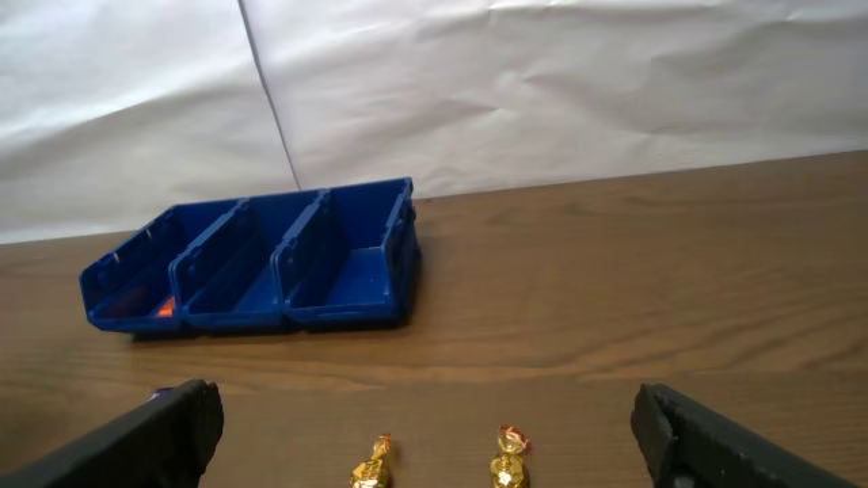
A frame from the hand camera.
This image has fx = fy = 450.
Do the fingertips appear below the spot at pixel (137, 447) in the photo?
no
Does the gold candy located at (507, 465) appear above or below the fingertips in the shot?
below
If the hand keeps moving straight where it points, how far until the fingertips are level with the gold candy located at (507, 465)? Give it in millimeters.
90 millimeters
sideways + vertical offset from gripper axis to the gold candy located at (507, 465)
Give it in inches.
right: 1.6 inches, then down: 6.1 inches
